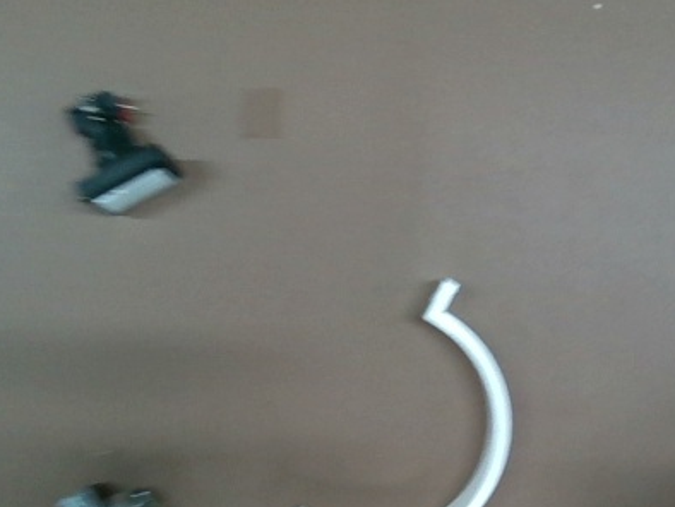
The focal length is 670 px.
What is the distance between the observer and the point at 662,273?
39.6 cm

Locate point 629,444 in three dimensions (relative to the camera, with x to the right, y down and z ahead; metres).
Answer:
(0.185, 0.121, 0.395)

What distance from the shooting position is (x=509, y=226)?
401mm

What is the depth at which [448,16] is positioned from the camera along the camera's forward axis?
0.405 m

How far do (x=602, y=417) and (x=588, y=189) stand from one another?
144 mm

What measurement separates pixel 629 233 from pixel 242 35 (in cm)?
26.3

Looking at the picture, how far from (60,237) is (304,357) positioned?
0.159 meters

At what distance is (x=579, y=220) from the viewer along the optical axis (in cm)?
39.9

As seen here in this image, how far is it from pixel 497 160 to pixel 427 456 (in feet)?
0.616

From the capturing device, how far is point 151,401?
1.345 feet

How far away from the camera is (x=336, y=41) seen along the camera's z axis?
16.07 inches

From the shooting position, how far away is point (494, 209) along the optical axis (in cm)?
40.2

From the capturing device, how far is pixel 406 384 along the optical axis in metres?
0.402

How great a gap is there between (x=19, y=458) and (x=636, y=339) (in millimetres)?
383

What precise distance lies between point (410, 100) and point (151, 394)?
0.773ft

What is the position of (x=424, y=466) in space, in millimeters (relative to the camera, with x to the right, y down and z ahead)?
(54, 133, 401)

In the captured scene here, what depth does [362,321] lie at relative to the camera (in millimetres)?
404

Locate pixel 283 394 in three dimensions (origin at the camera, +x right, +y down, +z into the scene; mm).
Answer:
(-32, 86, 406)
